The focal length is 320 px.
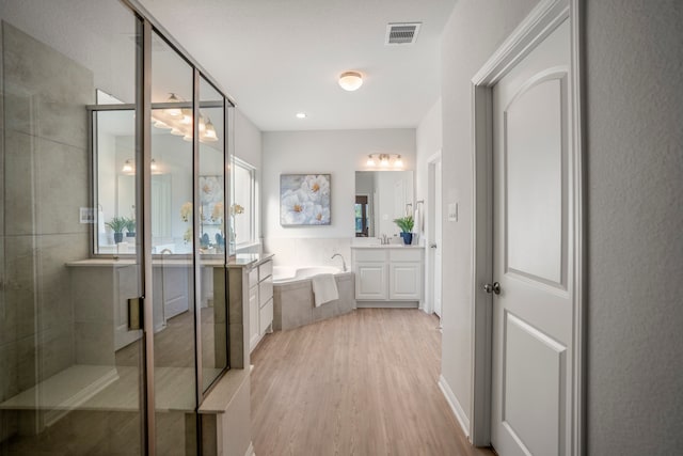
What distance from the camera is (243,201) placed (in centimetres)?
468

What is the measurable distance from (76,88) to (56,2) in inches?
8.1

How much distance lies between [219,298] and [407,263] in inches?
133

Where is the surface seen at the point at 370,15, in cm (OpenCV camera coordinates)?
(20, -144, 218)

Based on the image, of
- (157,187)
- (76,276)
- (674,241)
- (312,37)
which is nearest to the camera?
(674,241)

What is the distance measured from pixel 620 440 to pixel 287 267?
437cm

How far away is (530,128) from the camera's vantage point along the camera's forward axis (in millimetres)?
1404

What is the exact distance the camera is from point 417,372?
8.92 ft

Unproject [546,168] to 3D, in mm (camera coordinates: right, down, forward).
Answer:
(819, -238, 1281)

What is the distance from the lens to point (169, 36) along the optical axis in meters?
1.19

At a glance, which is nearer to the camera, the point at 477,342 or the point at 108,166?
the point at 108,166

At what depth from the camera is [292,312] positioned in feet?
12.6

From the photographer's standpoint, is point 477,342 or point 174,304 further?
point 477,342

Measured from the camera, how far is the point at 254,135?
4.75 m

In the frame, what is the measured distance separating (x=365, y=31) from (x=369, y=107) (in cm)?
169

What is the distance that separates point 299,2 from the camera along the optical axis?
206 centimetres

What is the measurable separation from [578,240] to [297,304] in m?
3.30

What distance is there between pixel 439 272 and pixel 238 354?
3.12 m

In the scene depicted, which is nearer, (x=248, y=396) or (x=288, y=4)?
(x=248, y=396)

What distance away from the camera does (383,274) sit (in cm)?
464

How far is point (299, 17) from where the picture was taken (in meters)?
2.21

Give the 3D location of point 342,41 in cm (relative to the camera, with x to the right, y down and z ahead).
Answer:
(0, -145, 250)

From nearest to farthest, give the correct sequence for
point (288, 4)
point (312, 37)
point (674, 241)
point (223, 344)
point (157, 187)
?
1. point (674, 241)
2. point (157, 187)
3. point (223, 344)
4. point (288, 4)
5. point (312, 37)
